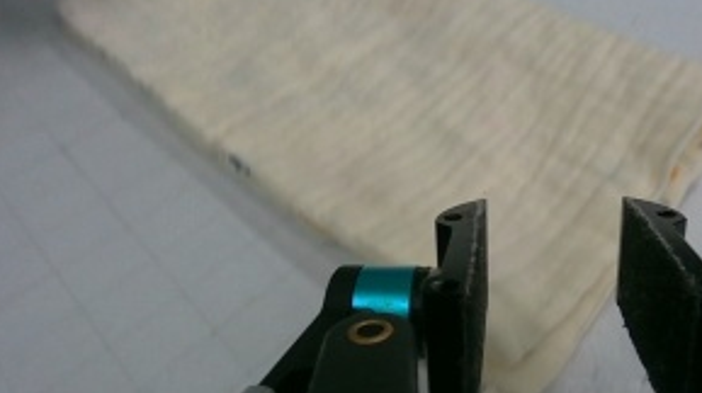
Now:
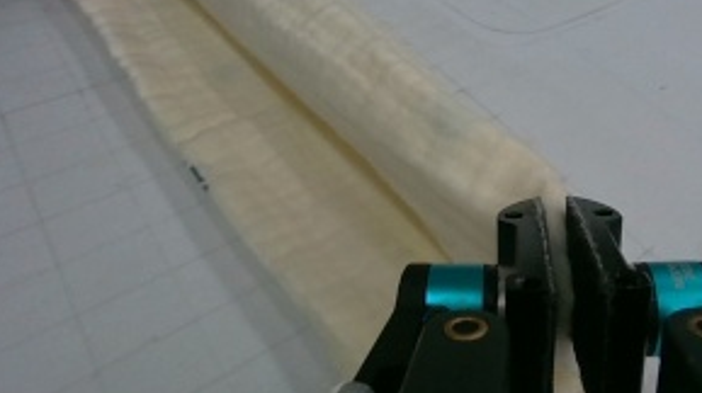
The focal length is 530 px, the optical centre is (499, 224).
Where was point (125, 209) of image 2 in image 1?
[180, 209]
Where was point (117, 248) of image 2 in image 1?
[183, 240]
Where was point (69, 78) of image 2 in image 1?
[99, 110]
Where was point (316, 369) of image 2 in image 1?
hidden
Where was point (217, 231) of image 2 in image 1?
[264, 212]
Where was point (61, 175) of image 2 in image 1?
[119, 191]
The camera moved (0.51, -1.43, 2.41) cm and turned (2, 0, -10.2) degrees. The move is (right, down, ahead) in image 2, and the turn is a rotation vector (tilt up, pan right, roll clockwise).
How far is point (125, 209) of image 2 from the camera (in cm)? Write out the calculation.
Match in image 1: (180, 209)
Lens distortion: small
Without the rotation = (180, 209) rotated by (-2, 0, 10.2) degrees = (187, 171)
Disparity in x = 187 - 125 = 62 px
Pixels from centre = 187 - 499 = -312 px
Depth = (focal length * move right - pixels from centre * move ahead) / disparity = (530 * 0.51 - (-312) * 2.41) / 62 = (270.3 - (-751.92)) / 62 = 1022.22 / 62 = 16.5 cm
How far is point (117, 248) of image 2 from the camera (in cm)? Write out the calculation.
Match in image 1: (183, 240)
Lens distortion: small
Without the rotation = (183, 240) rotated by (-2, 0, 10.2) degrees = (184, 202)
Disparity in x = 184 - 117 = 67 px
Pixels from centre = 184 - 499 = -315 px
Depth = (focal length * move right - pixels from centre * move ahead) / disparity = (530 * 0.51 - (-315) * 2.41) / 67 = (270.3 - (-759.15)) / 67 = 1029.45 / 67 = 15.4 cm
